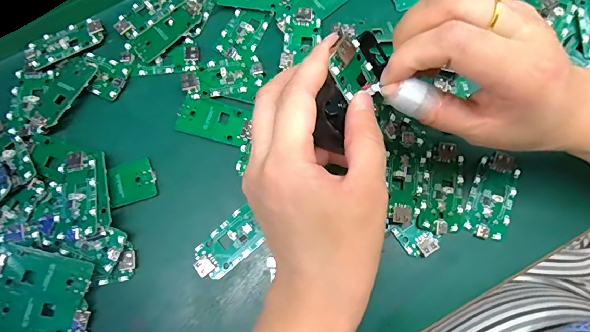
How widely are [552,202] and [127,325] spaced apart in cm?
32.0

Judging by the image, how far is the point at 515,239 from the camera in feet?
0.85

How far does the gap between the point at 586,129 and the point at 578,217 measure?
10.6 cm

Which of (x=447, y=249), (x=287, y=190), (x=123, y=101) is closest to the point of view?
(x=287, y=190)

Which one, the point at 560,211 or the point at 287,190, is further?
the point at 560,211

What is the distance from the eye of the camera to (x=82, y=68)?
29.4cm

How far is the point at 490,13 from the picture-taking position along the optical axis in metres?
0.15

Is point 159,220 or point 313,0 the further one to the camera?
point 313,0

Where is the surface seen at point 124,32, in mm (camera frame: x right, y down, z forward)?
(-142, -112, 301)

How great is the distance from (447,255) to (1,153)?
1.126 feet

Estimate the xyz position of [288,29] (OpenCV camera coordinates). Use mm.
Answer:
(-5, -112, 296)

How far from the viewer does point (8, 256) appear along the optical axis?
9.63 inches

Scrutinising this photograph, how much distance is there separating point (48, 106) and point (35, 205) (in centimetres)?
7.8

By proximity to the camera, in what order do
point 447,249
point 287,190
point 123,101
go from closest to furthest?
point 287,190 → point 447,249 → point 123,101

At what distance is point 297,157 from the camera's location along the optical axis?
0.16m

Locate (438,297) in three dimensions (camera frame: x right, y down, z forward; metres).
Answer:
(0.103, 0.095, 0.259)

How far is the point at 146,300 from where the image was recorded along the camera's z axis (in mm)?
261

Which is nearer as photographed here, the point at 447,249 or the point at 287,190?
the point at 287,190

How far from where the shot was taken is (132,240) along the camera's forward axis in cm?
26.9

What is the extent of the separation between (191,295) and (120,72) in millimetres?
187

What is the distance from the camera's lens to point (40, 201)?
10.84 inches

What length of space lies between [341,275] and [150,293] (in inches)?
6.59

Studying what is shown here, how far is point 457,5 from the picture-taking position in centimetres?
15.4
